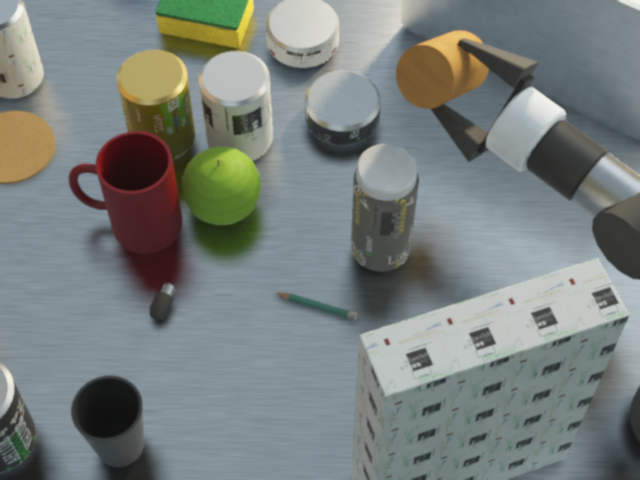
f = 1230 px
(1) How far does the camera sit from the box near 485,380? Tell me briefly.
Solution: Roughly 3.1 feet.
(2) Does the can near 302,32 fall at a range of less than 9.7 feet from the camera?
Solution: Yes.
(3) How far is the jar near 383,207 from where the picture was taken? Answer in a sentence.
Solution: The jar near 383,207 sits about 3.9 feet away.
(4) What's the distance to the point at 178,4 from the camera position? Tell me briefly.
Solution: About 4.7 feet from the camera.
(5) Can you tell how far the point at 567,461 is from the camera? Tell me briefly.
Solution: Looks like 3.9 feet.
